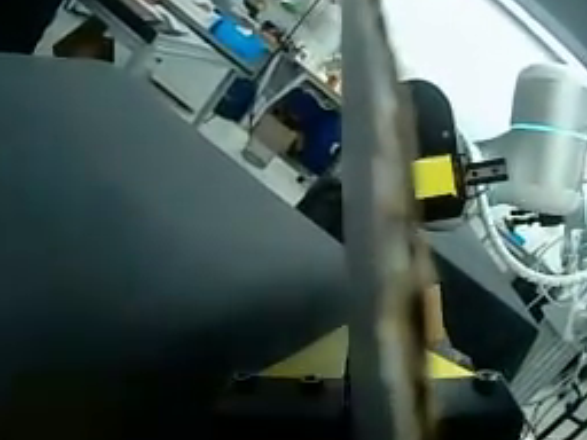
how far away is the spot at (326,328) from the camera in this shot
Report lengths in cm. ~48.9 cm
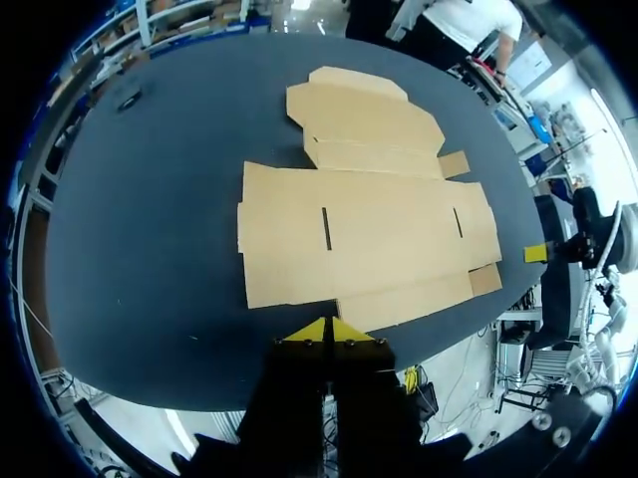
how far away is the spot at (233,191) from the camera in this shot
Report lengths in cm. ~19.5 cm
